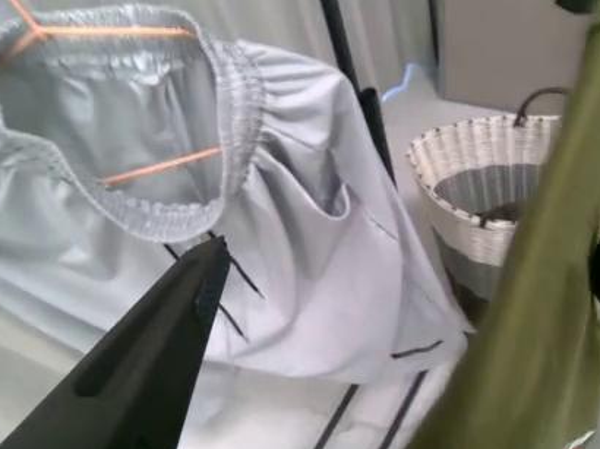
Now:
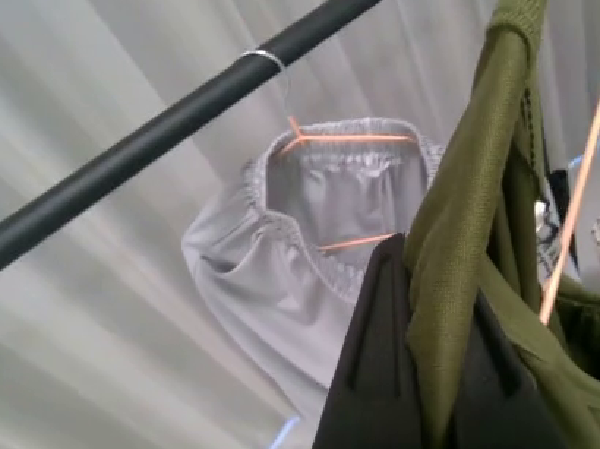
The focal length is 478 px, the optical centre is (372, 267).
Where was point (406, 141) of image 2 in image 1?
[183, 35]
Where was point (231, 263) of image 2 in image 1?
out of view
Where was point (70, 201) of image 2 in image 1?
out of view
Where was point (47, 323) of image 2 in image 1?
out of view
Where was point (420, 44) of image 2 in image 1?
out of view
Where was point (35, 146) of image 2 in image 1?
out of view
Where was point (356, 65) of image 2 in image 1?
out of view
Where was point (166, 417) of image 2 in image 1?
out of view
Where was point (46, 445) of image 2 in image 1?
out of view
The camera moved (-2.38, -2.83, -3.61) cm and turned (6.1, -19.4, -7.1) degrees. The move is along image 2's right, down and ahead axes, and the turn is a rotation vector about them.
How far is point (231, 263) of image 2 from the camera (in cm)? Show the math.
Match in image 1: out of view, so can't triangulate
Depth ≈ 54.3 cm
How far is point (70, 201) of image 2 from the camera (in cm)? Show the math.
Match in image 1: out of view, so can't triangulate
Depth ≈ 32.1 cm
